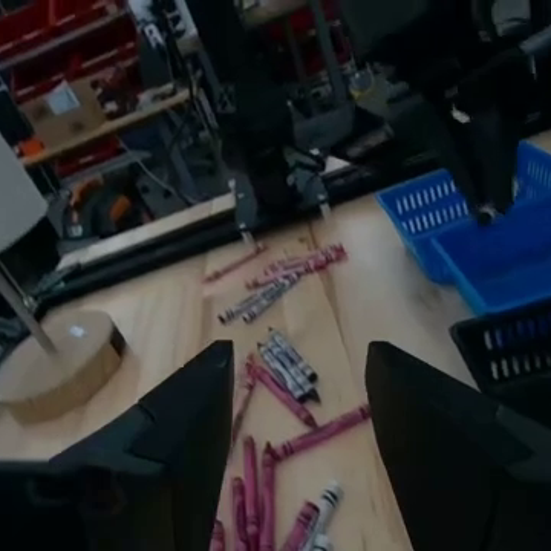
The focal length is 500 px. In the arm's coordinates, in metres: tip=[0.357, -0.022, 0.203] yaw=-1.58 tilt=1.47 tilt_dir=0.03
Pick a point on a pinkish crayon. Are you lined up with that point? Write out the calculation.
Pinkish crayon: at (357, 415)
Going straight down, the gripper lands: below the picture
Offset right in the picture ≈ -0.009 m
Offset up in the picture ≈ 0.180 m
Picture right, in the arm's axes = (cos(yaw), sin(yaw)) = (cos(-1.58), sin(-1.58)) = (-0.009, -1.000)
Picture up, in the arm's axes = (-sin(yaw), cos(yaw)) = (1.000, -0.009)
Move = offset right × picture right + offset up × picture up = -0.009 × (-0.009, -1.000) + 0.180 × (1.000, -0.009) = (0.180, 0.007) m
New position = tip + move = (0.357, -0.022) + (0.180, 0.007) = (0.537, -0.015) m
Distance to move = √(0.180² + 0.007²) = 0.180 m
Lined up (within 0.02 m)? 0.180 ≥ 0.02, so no
